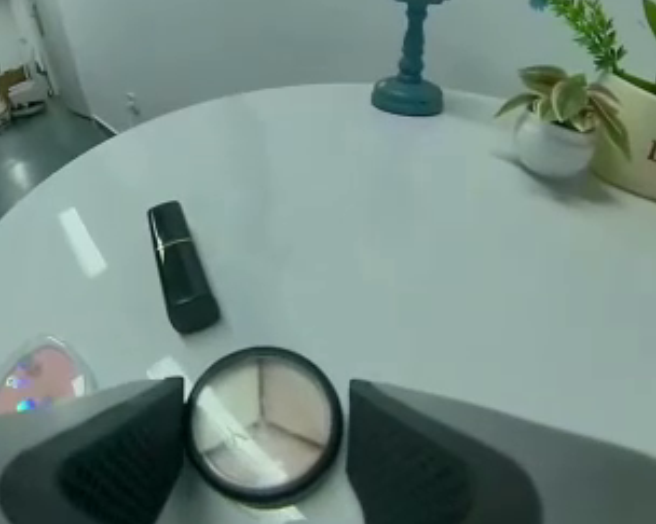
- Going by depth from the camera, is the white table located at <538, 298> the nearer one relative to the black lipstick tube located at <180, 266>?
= Nope
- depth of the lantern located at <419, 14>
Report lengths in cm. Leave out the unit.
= 25.9
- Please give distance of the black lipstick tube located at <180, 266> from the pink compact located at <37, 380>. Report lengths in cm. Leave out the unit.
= 8.3
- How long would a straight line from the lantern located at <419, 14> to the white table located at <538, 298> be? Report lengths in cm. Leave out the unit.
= 27.0
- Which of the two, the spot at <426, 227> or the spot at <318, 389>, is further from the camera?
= spot at <426, 227>
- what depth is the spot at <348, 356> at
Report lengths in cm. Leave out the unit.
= 13.1
